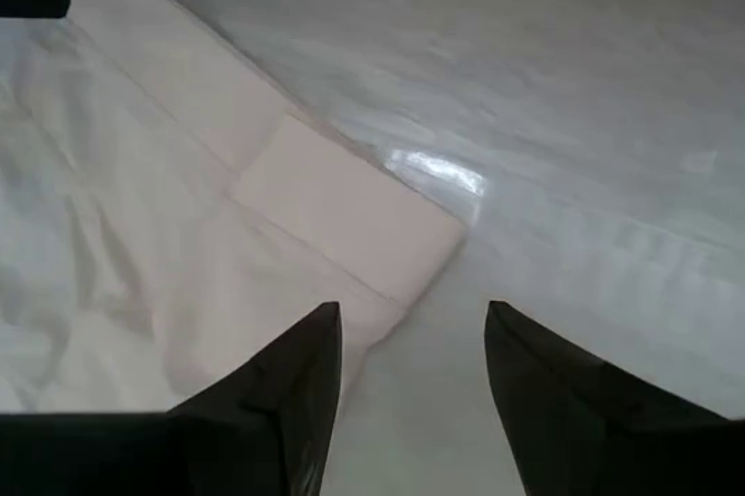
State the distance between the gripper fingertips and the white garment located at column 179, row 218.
14.7 cm
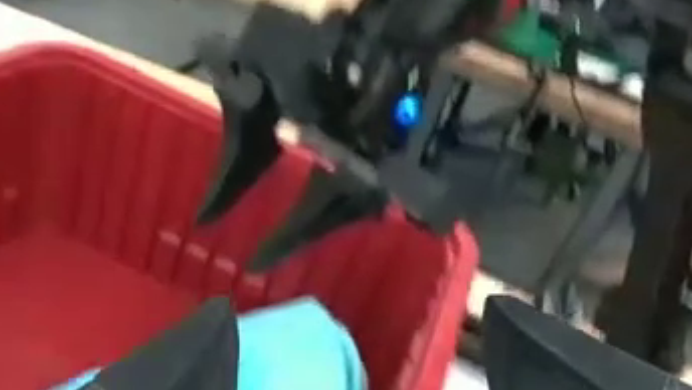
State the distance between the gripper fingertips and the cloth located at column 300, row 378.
25.7 cm
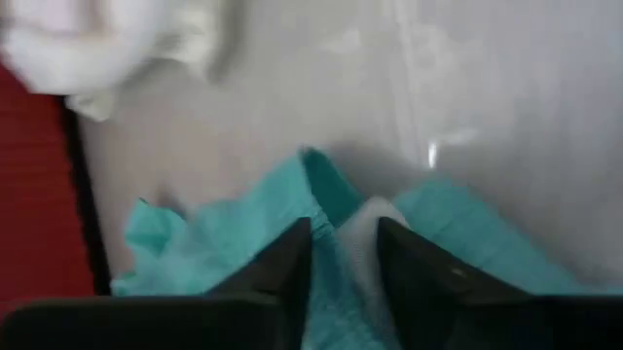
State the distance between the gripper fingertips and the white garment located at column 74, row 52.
27.0 cm
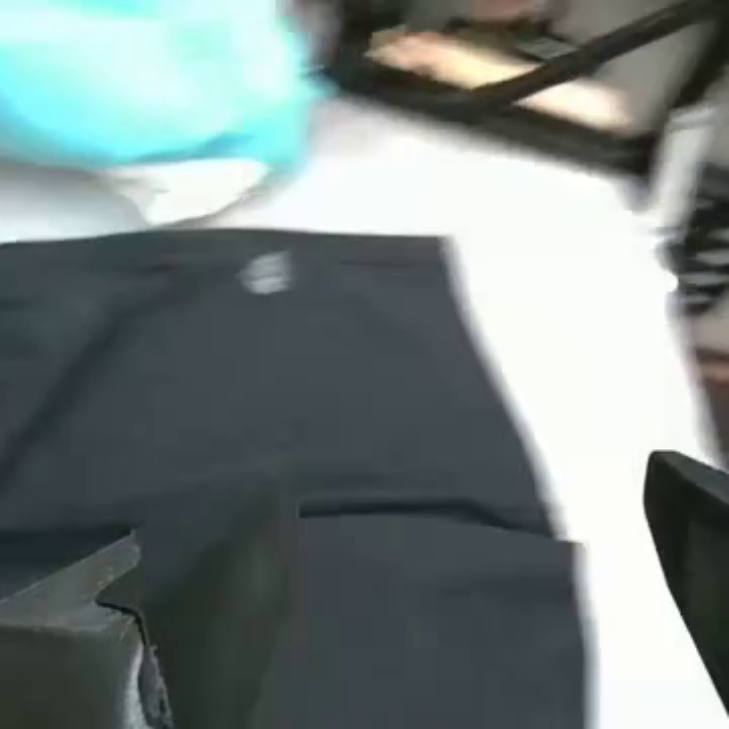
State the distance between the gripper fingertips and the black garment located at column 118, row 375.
38.9 cm
